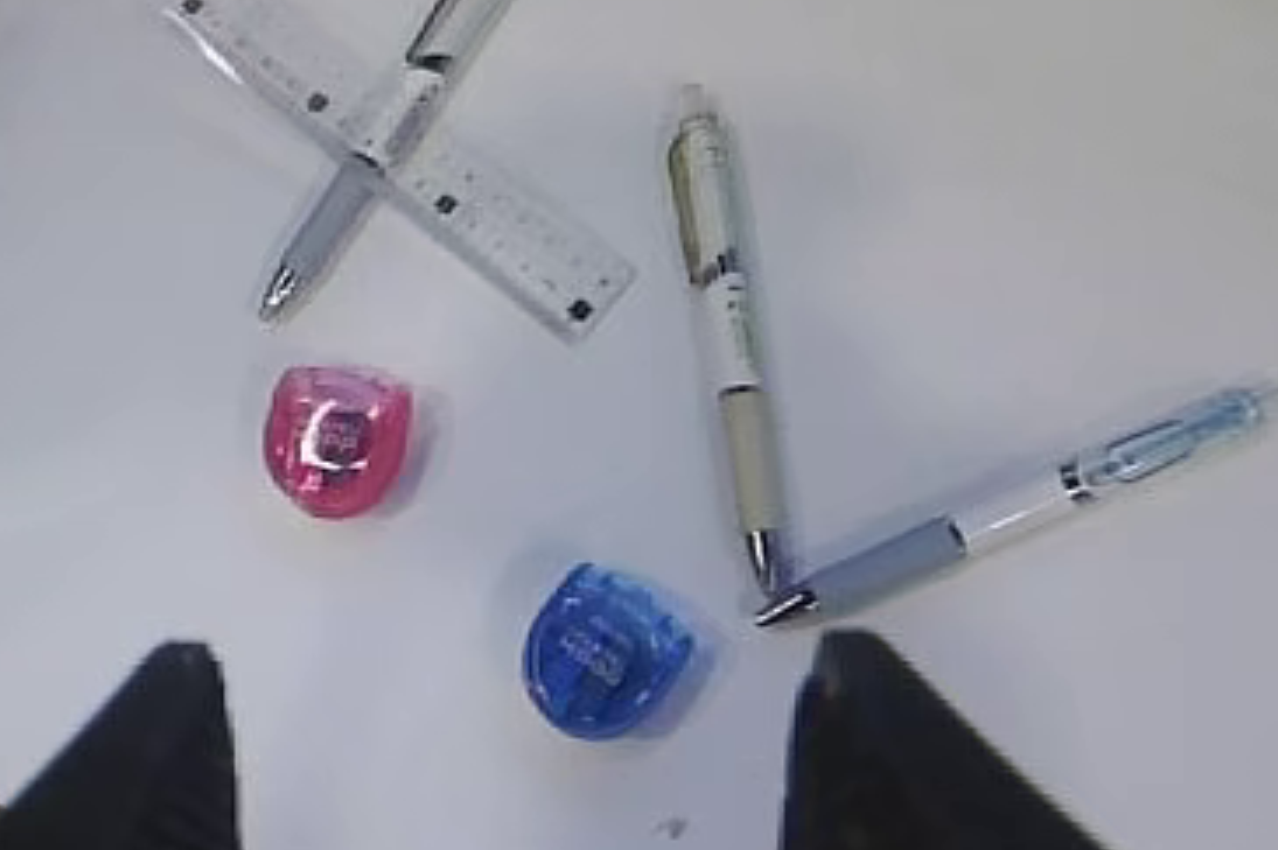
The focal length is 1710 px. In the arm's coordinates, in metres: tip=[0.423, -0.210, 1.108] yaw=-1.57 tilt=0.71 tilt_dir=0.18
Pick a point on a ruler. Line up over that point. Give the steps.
Ruler: pixel (512, 229)
Going straight down, the gripper lands at: (681, 769)
Offset right in the picture ≈ -0.042 m
Offset up in the picture ≈ 0.151 m
Picture right, in the arm's axes = (cos(yaw), sin(yaw)) = (cos(-1.57), sin(-1.57)) = (0.001, -1.000)
Picture up, in the arm's axes = (-sin(yaw), cos(yaw)) = (1.000, 0.001)
Move = offset right * picture right + offset up * picture up = -0.042 * (0.001, -1.000) + 0.151 * (1.000, 0.001) = (0.151, 0.042) m
New position = tip + move = (0.423, -0.210) + (0.151, 0.042) = (0.574, -0.168) m
Distance to move = sqrt(0.151^2 + 0.042^2) = 0.157 m
Lined up already (within 0.02 m)? 0.157 >= 0.02, so no
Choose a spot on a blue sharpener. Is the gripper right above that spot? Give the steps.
Blue sharpener: pixel (614, 648)
Going straight down, the gripper lands at: (681, 769)
Offset right in the picture ≈ -0.015 m
Offset up in the picture ≈ 0.029 m
Picture right, in the arm's axes = (cos(yaw), sin(yaw)) = (cos(-1.57), sin(-1.57)) = (0.001, -1.000)
Picture up, in the arm's axes = (-sin(yaw), cos(yaw)) = (1.000, 0.001)
Move = offset right * picture right + offset up * picture up = -0.015 * (0.001, -1.000) + 0.029 * (1.000, 0.001) = (0.029, 0.015) m
New position = tip + move = (0.423, -0.210) + (0.029, 0.015) = (0.452, -0.195) m
Distance to move = sqrt(0.029^2 + 0.015^2) = 0.033 m
Lined up (within 0.02 m)? 0.033 >= 0.02, so no
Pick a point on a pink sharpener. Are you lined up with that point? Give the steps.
Pink sharpener: pixel (341, 438)
Going straight down, the gripper lands at: (681, 769)
Offset right in the picture ≈ -0.087 m
Offset up in the picture ≈ 0.087 m
Picture right, in the arm's axes = (cos(yaw), sin(yaw)) = (cos(-1.57), sin(-1.57)) = (0.001, -1.000)
Picture up, in the arm's axes = (-sin(yaw), cos(yaw)) = (1.000, 0.001)
Move = offset right * picture right + offset up * picture up = -0.087 * (0.001, -1.000) + 0.087 * (1.000, 0.001) = (0.087, 0.087) m
New position = tip + move = (0.423, -0.210) + (0.087, 0.087) = (0.510, -0.123) m
Distance to move = sqrt(0.087^2 + 0.087^2) = 0.123 m
Lined up (within 0.02 m)? 0.123 >= 0.02, so no
